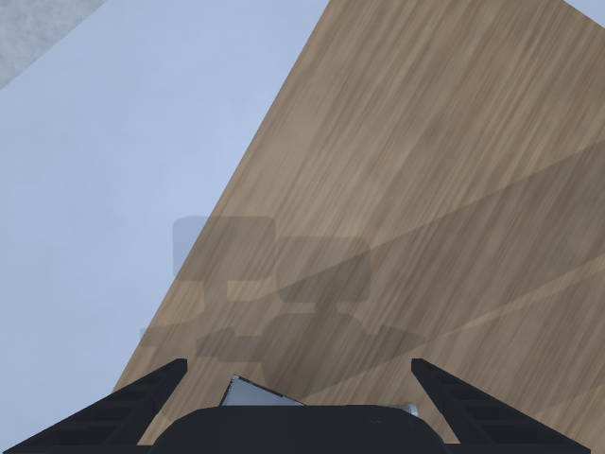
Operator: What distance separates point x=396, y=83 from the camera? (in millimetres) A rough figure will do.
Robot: Point x=396, y=83 appears at a camera distance of 185 mm.
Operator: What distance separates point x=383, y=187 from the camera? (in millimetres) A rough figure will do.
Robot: Point x=383, y=187 sits 187 mm from the camera.
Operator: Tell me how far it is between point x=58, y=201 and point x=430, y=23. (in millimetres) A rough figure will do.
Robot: A straight line from point x=58, y=201 to point x=430, y=23 would be 279 mm long.
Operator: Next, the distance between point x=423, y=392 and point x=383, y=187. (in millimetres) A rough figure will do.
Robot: Measured point to point, point x=423, y=392 and point x=383, y=187 are 152 mm apart.
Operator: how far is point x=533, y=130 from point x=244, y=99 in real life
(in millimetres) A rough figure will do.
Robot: Point x=244, y=99 and point x=533, y=130 sit about 206 mm from each other.
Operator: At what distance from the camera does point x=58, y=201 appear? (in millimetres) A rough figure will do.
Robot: The z-distance from the camera to point x=58, y=201 is 175 mm.
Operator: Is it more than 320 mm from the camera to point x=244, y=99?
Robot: no
